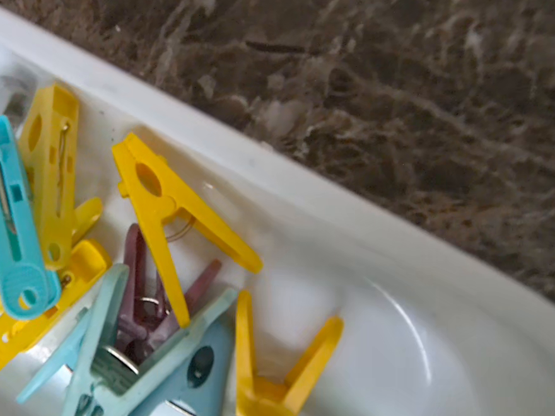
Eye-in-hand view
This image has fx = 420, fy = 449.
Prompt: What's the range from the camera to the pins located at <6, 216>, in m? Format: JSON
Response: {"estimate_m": 0.101}

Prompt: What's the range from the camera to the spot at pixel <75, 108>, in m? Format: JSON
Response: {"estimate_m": 0.129}

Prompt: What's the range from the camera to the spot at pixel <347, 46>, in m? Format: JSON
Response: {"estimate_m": 0.135}

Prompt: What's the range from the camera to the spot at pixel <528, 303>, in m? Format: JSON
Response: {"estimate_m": 0.074}

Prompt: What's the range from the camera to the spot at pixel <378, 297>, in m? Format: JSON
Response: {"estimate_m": 0.136}

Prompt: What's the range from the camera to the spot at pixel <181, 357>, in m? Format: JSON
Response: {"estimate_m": 0.116}

